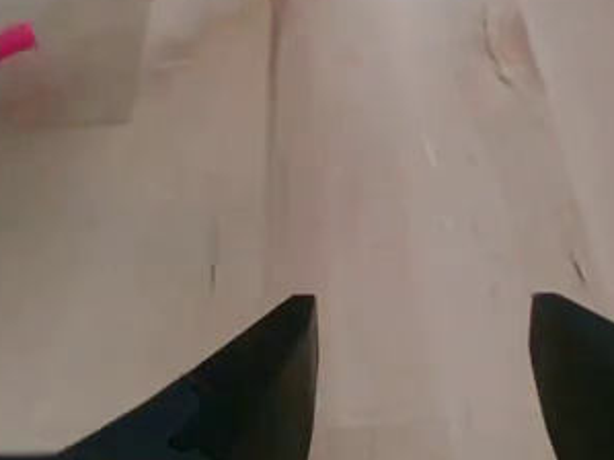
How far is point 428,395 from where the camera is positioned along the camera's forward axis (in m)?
0.16

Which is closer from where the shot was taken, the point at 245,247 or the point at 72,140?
the point at 245,247

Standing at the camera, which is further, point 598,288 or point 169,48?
point 169,48

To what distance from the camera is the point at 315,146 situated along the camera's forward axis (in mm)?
211

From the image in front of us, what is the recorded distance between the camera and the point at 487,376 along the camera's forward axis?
0.16 meters

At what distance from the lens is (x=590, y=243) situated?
18.2cm

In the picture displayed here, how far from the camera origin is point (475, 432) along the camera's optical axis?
0.515 feet

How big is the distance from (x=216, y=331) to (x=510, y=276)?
3.17 inches

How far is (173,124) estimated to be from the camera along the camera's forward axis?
0.728 ft

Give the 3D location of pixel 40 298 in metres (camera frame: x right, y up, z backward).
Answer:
(-0.073, -0.019, -0.190)

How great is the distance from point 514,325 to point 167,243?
100 mm

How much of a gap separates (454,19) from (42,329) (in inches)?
6.72

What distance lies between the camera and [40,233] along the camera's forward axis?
0.20 m

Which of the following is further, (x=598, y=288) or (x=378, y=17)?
(x=378, y=17)

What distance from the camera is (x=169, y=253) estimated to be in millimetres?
194

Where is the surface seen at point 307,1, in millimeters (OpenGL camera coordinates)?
(0, 87, -251)

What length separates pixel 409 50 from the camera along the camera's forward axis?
0.759 feet

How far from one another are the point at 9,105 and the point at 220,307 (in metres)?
0.11

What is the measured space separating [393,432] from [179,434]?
10.5 cm

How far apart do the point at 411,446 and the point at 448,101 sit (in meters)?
0.11

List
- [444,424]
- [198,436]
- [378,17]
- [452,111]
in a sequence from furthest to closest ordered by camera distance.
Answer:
1. [378,17]
2. [452,111]
3. [444,424]
4. [198,436]

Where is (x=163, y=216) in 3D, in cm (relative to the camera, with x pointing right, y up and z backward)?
(-4.2, 0.4, -20.1)

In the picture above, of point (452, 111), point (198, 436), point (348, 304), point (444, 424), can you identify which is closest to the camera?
point (198, 436)
